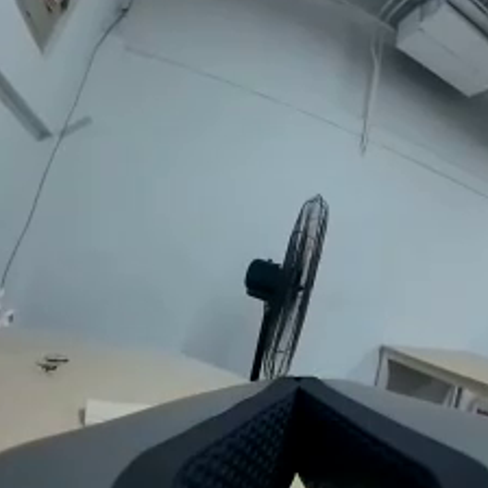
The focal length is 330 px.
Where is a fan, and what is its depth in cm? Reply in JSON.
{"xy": [284, 286], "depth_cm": 135.4}
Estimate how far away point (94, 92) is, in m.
1.642
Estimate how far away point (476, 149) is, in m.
2.806
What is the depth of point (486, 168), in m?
2.847
